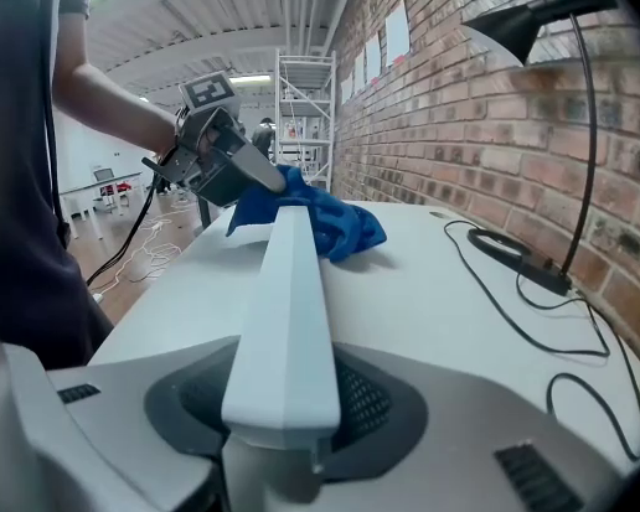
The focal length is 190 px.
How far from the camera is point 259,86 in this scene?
2.922 metres

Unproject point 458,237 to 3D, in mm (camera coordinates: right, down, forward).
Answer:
(263, -31, 321)

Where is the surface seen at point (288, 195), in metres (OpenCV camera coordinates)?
(-0.038, -0.076, 0.222)

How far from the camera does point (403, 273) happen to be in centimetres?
21.0

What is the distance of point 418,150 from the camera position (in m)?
0.617

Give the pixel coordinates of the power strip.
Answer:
(542, 274)

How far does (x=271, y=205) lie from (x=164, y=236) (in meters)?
2.242

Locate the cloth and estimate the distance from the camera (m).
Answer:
(328, 225), 0.214 m

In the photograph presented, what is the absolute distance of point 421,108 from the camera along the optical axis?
0.547 metres

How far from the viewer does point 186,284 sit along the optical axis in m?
0.149

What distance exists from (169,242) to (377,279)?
84.26 inches

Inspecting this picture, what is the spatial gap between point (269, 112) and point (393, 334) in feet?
15.369

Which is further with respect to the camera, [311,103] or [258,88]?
[258,88]

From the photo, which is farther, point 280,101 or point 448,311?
point 280,101

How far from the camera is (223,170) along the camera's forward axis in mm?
194

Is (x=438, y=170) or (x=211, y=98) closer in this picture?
(x=211, y=98)

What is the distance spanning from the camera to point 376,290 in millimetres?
181

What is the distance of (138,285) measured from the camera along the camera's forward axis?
3.287 feet

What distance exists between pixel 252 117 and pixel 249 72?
0.977 m
